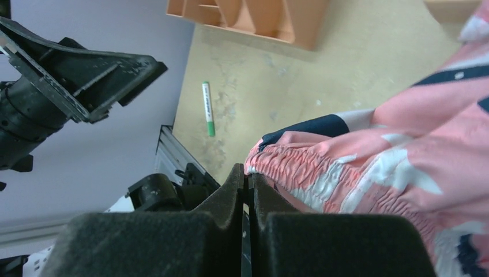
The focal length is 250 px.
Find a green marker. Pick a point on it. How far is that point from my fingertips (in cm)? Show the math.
Where the fingertips would meet: pixel (246, 168), depth: about 15.0 cm
Green marker: pixel (211, 131), depth: about 52.7 cm
Ahead = object depth - fingertip depth = 52.7 - 15.0 = 37.7 cm
Right of the fingertips: about -7.8 cm
Down from the fingertips: about -3.9 cm
Straight-line distance = sqrt(ahead^2 + right^2 + down^2) = sqrt(37.7^2 + (-7.8)^2 + (-3.9)^2) = 38.7 cm
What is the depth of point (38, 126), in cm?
25.4
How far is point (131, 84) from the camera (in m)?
0.24
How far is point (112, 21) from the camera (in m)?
0.54
